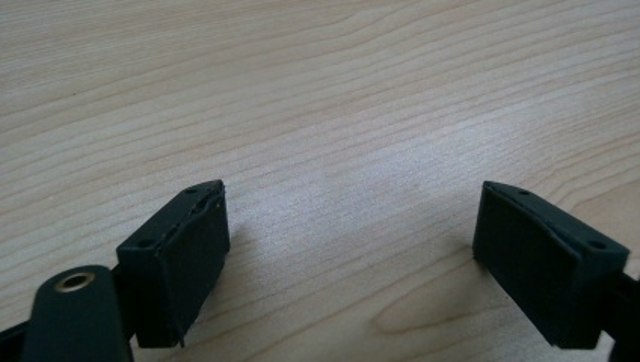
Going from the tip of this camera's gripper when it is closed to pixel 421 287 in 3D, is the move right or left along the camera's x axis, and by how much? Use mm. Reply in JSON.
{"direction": "right", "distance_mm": 21}

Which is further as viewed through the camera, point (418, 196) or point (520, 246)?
point (418, 196)

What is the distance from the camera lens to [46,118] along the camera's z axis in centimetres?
12.9

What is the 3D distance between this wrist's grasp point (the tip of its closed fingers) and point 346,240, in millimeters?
14

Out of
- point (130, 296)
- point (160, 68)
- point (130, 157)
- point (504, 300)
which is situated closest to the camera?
point (130, 296)

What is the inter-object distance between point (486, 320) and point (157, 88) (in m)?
0.147

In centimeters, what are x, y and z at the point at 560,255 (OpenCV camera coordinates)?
(4.7, 1.5, 6.3)

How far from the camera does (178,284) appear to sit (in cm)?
6.6

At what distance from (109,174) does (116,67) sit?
5.5 cm

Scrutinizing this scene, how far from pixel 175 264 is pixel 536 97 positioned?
0.147 metres

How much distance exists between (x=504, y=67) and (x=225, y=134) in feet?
0.404

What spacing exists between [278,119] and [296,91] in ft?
0.054

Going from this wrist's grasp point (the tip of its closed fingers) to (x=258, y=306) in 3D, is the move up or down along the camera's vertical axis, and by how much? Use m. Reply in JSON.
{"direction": "down", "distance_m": 0.030}

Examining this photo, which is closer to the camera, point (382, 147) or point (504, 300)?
point (504, 300)

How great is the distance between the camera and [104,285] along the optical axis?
5.7 centimetres

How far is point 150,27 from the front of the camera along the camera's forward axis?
15.5cm

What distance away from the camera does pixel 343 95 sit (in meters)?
0.135

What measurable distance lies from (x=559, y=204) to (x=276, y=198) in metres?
0.098

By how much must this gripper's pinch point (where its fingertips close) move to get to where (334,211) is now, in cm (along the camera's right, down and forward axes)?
(-0.5, 0.3, -0.3)

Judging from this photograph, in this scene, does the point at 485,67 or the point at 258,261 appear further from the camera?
the point at 485,67

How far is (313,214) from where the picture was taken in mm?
110

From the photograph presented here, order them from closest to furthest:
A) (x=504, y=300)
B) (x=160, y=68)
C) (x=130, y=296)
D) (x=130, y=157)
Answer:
(x=130, y=296) → (x=504, y=300) → (x=130, y=157) → (x=160, y=68)

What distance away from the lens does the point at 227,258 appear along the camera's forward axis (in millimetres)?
103

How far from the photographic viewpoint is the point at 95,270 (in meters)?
0.061

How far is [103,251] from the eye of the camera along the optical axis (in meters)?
0.104

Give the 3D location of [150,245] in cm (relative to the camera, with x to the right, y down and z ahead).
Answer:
(-3.3, 1.2, 6.3)

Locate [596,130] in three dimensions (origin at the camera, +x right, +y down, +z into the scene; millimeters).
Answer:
(108, -20, 127)
